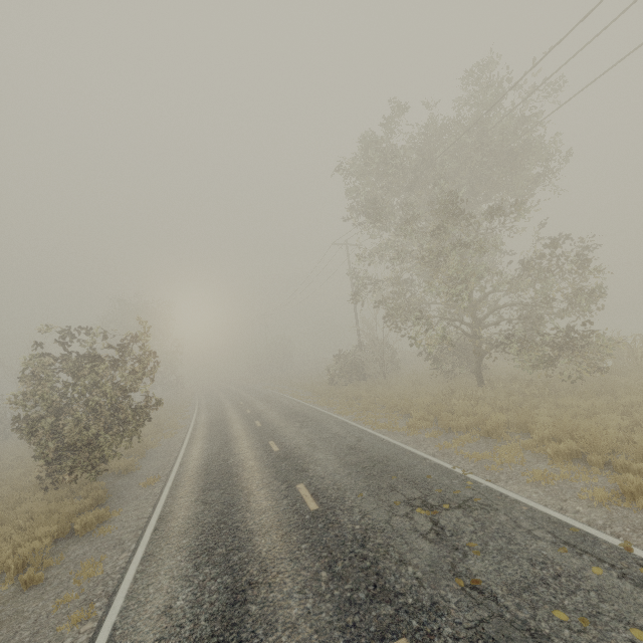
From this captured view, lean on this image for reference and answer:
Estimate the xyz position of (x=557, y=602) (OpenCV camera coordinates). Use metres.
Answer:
(2.81, 3.34, 3.83)

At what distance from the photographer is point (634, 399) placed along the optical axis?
10.2 m

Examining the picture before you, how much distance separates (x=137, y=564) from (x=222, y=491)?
274cm

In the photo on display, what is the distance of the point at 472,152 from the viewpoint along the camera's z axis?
47.5ft

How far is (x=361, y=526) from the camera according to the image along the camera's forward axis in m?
6.02

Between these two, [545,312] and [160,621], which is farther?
[545,312]

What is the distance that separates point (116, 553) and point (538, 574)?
323 inches

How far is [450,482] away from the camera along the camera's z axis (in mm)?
7262

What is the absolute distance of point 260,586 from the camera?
195 inches

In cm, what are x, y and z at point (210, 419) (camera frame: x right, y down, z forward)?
(-741, 654, 2147)

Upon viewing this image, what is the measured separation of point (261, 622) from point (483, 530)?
12.1ft

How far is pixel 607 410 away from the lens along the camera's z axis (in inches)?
391

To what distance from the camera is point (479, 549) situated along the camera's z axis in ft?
16.2

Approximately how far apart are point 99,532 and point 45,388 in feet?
16.1

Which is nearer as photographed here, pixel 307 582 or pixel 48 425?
pixel 307 582

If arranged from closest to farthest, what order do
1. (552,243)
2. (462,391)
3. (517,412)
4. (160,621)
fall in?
(160,621)
(517,412)
(552,243)
(462,391)

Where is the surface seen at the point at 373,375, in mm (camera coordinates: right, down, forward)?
(4124, 4284, 25625)

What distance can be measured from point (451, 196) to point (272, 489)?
11451mm

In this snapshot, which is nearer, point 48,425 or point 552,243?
point 48,425

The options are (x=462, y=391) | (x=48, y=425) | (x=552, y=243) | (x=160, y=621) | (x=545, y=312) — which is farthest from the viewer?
(x=545, y=312)

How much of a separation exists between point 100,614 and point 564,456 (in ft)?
32.7

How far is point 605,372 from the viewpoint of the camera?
12.5 meters

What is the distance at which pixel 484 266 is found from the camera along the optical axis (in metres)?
12.8
